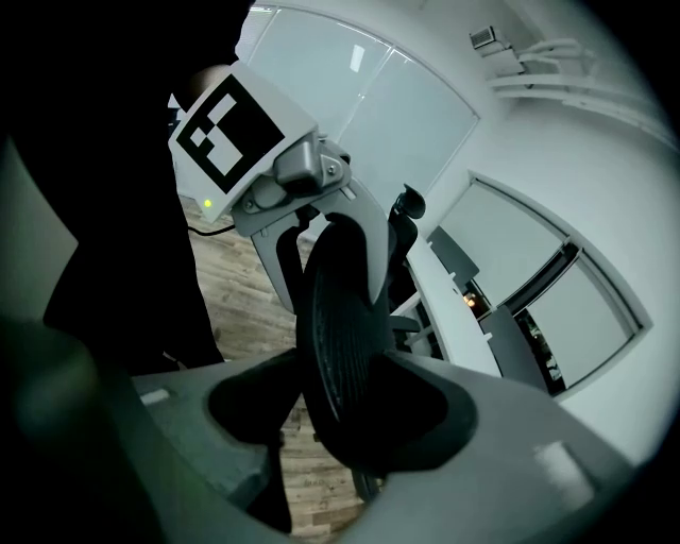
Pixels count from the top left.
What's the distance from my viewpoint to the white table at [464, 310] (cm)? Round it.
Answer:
102
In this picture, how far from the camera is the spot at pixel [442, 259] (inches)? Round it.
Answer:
60
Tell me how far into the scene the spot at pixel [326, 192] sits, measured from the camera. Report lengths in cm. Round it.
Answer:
11
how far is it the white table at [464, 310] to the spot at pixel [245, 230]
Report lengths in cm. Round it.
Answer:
139
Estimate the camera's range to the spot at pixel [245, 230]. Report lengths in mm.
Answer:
120
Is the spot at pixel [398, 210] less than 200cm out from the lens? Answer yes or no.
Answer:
yes
